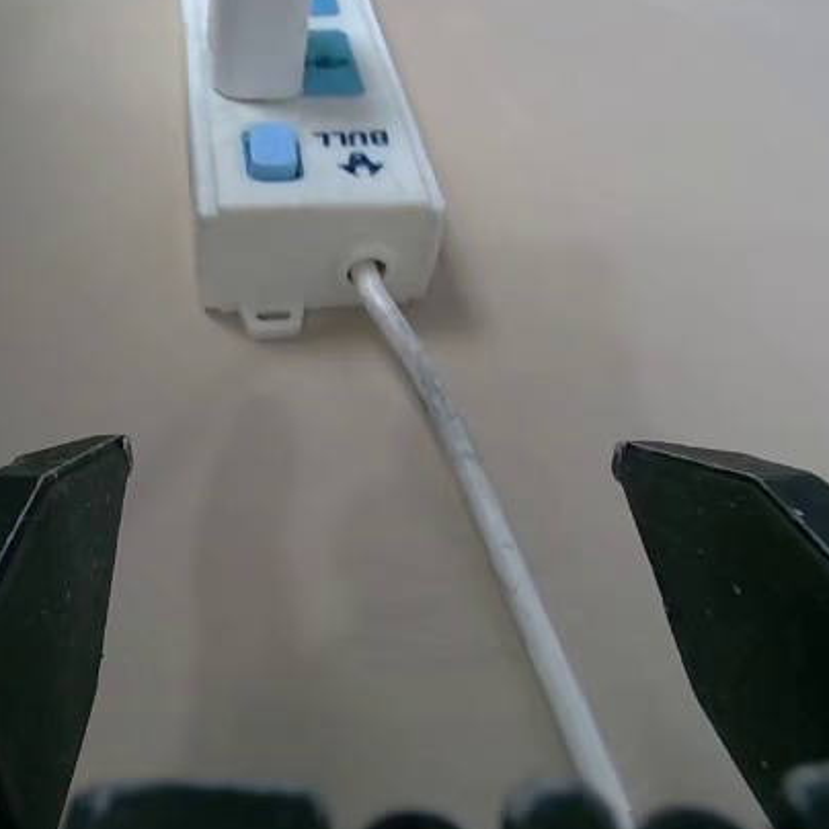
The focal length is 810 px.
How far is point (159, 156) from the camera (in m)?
0.241
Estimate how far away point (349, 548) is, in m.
0.169
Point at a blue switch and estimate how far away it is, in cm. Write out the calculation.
Location: (271, 156)
Edges: (245, 152), (298, 152)
Apparent size = 298 − 245 = 53 px
Actual size ≈ 1.2 cm
Distance = focal length × actual size ÷ apparent size = 810 × 1.2 ÷ 53 = 18.3 cm
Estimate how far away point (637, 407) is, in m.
0.193
